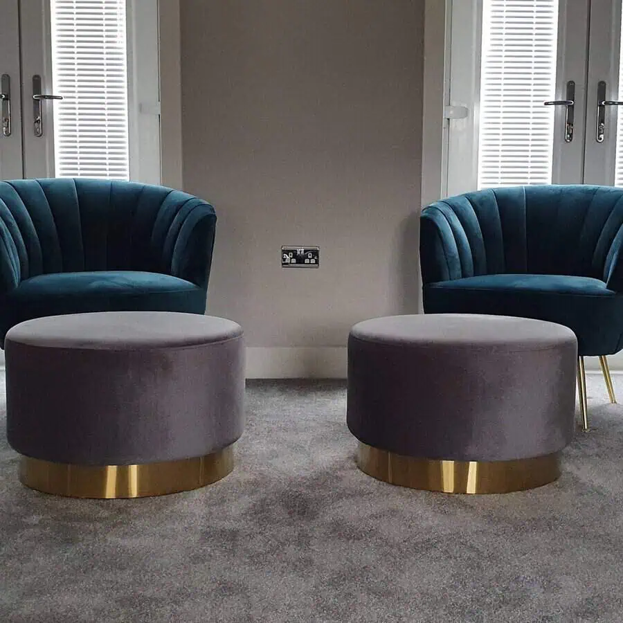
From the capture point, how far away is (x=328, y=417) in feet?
8.89

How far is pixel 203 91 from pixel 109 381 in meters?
2.01

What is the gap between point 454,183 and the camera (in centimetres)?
367

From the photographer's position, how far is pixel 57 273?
3.00 m

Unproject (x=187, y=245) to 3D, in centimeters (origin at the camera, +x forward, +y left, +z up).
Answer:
(295, 47, 25)

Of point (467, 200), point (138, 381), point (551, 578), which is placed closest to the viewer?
point (551, 578)

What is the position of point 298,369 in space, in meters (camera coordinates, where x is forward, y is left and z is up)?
(3.50, 0.06, -0.26)

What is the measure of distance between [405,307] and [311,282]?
443 millimetres

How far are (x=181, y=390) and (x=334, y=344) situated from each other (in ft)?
5.88

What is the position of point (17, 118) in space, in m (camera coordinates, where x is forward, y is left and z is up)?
(3.58, 1.35, 0.89)

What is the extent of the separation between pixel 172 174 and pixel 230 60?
0.55 m

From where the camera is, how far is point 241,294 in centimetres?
349

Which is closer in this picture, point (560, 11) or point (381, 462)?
point (381, 462)

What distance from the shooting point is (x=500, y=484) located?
6.11 ft

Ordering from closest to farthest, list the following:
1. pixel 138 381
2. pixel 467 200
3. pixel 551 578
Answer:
pixel 551 578
pixel 138 381
pixel 467 200

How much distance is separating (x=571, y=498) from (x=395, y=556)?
573 mm

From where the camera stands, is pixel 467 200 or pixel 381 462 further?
pixel 467 200

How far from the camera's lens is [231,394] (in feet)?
6.29

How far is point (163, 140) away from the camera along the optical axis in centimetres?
340

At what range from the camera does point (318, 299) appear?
3.49 metres

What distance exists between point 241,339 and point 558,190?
1.84 m

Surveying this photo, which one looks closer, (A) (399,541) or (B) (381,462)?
(A) (399,541)

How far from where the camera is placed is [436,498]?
6.01 ft
